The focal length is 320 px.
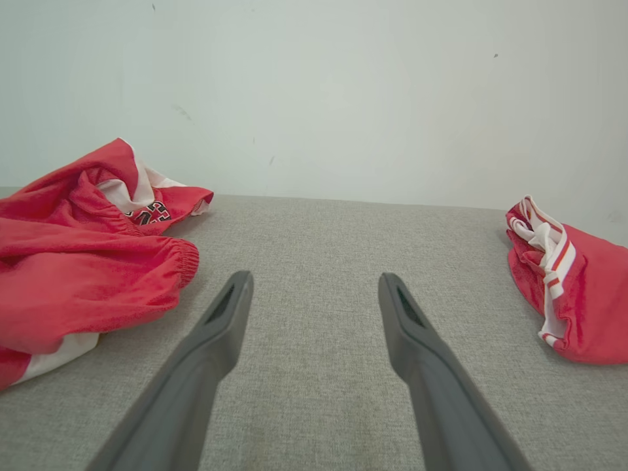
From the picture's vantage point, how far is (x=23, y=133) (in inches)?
24.70

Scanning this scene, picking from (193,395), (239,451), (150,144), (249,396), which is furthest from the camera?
(150,144)

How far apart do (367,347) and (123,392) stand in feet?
0.479

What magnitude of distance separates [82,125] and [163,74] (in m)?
0.201

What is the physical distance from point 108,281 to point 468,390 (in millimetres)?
202

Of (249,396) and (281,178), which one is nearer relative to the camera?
(249,396)

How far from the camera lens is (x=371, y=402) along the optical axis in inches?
7.18

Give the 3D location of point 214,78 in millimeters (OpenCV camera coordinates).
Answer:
(-173, -272, 561)

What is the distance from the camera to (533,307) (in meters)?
0.259

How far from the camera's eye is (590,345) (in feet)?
0.671

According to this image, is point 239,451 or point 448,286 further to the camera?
point 448,286

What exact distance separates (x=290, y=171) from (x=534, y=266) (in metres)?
0.462

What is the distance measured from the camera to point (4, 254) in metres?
0.204

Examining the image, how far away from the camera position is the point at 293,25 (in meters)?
0.516

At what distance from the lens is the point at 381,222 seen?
37.7cm

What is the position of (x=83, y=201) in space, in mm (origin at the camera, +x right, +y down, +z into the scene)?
(-193, -29, 270)

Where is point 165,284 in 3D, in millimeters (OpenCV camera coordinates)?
(-93, 31, 202)

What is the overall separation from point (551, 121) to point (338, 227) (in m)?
0.496

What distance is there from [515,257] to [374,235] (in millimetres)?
140

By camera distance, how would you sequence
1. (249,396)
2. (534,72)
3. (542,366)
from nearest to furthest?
1. (249,396)
2. (542,366)
3. (534,72)

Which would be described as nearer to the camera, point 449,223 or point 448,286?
point 448,286

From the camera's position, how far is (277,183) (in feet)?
2.132

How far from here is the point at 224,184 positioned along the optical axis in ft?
2.152
